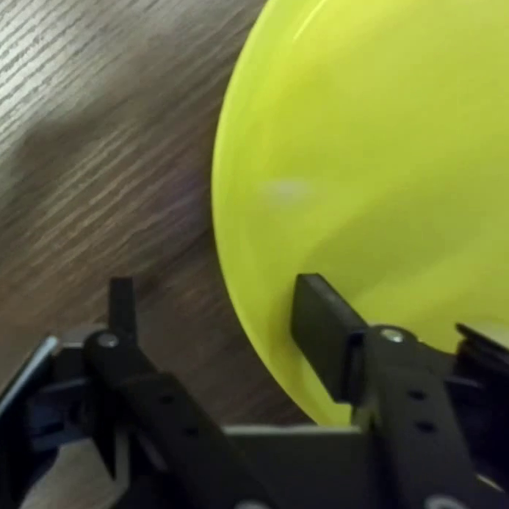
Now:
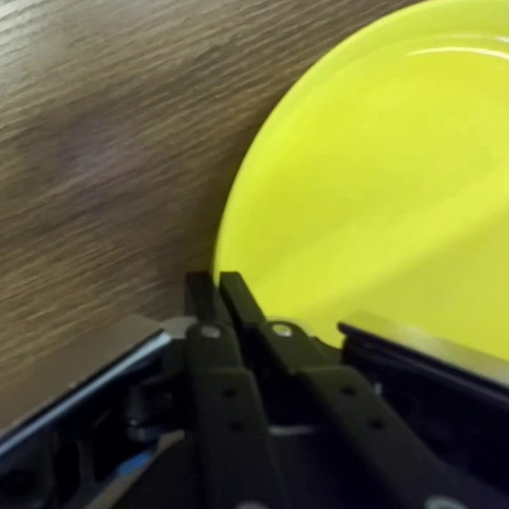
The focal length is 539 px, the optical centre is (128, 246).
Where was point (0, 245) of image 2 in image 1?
out of view
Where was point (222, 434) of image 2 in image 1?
on the gripper
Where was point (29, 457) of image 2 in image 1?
on the gripper
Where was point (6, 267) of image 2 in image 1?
out of view
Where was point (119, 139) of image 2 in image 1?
out of view
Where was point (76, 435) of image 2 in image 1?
on the gripper
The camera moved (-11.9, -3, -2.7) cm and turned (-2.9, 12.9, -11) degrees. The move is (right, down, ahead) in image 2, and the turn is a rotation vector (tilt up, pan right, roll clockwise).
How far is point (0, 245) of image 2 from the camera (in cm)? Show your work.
Same point in image 1: out of view, so can't triangulate
Estimated depth ≈ 18.1 cm
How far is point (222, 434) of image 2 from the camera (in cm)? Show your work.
Same point in image 1: it moves with the camera, so can't triangulate
Estimated depth ≈ 8.4 cm
